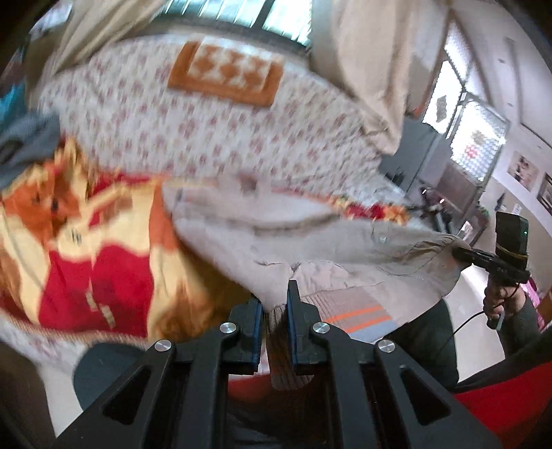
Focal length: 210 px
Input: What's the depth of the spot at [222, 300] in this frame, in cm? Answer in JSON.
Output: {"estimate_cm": 30.5}
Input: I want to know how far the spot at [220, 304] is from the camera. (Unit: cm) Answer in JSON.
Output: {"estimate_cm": 30.1}
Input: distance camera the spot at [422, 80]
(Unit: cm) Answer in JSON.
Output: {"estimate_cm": 113.9}
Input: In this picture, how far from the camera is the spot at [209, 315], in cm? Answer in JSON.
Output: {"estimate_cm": 28.7}
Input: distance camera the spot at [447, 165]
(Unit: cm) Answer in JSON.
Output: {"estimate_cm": 132.6}
